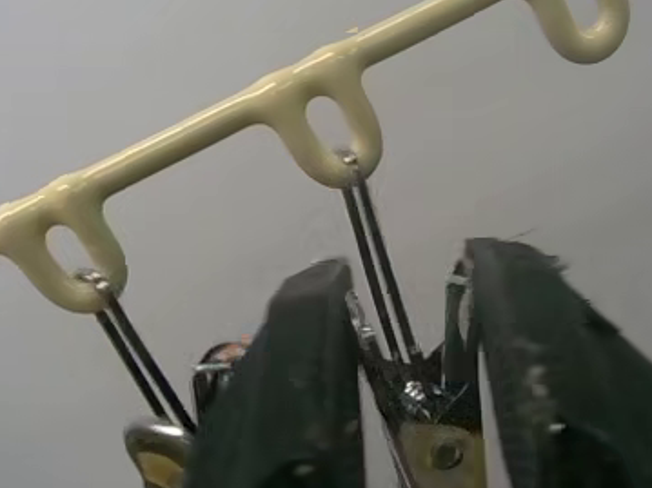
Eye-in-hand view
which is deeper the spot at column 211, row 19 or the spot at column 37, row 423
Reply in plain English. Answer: Out of the spot at column 211, row 19 and the spot at column 37, row 423, the one further from the camera is the spot at column 37, row 423.
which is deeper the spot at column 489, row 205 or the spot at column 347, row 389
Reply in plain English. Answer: Out of the spot at column 489, row 205 and the spot at column 347, row 389, the one further from the camera is the spot at column 489, row 205.
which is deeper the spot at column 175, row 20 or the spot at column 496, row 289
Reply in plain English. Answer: Out of the spot at column 175, row 20 and the spot at column 496, row 289, the one further from the camera is the spot at column 175, row 20.
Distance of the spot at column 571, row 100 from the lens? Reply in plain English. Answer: The distance between the lens and the spot at column 571, row 100 is 21.2 inches.
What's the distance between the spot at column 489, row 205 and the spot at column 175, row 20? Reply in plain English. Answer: Straight-line distance, the spot at column 489, row 205 to the spot at column 175, row 20: 10.8 inches.
